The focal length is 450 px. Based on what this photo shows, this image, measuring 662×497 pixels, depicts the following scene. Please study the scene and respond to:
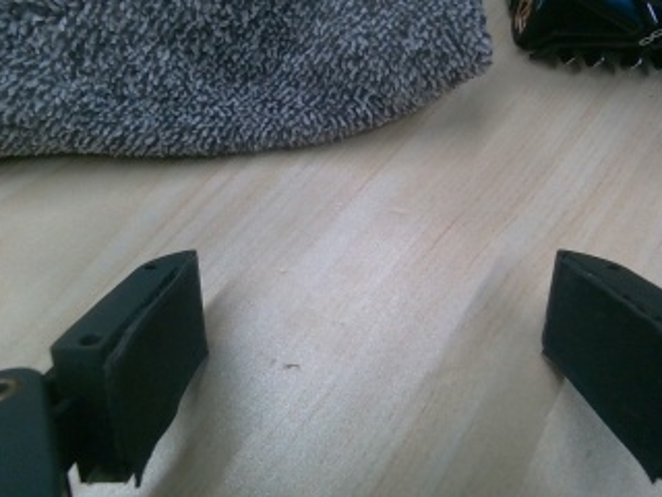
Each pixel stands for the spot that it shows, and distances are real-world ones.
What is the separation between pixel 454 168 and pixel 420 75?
0.027 metres

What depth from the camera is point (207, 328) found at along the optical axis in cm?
10.5

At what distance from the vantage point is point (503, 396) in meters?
0.098

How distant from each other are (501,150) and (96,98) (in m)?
0.114

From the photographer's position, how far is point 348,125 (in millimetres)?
129

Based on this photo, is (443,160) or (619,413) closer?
(619,413)

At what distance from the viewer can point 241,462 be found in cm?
9.1

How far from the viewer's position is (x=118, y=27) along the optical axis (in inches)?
4.61

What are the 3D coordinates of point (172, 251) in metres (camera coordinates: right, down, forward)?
(-0.040, 0.001, 0.114)

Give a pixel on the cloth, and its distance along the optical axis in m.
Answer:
(178, 71), 0.121 m

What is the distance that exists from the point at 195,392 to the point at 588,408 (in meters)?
0.086

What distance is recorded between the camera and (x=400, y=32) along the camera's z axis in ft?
0.387

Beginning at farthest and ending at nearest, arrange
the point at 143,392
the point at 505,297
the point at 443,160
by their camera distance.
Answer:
the point at 443,160 → the point at 505,297 → the point at 143,392

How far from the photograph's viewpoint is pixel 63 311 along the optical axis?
0.107m

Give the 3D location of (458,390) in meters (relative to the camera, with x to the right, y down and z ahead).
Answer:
(0.028, 0.031, 0.099)

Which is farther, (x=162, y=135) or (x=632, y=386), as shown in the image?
(x=162, y=135)

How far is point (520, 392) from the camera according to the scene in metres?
0.098

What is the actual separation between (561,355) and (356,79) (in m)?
0.085
